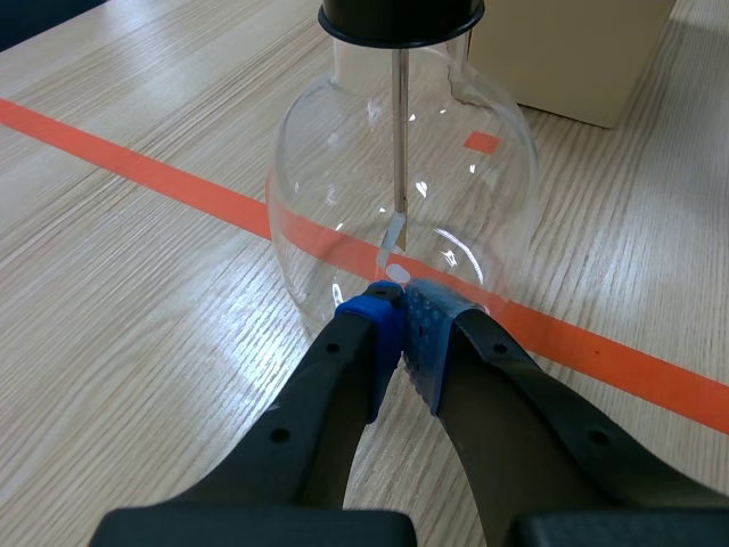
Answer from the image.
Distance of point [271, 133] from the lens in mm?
275
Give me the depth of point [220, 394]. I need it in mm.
173
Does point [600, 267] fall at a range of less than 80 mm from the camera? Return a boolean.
False
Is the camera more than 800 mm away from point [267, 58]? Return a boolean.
False
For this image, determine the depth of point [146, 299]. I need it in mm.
202
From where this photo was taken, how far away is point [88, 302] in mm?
202
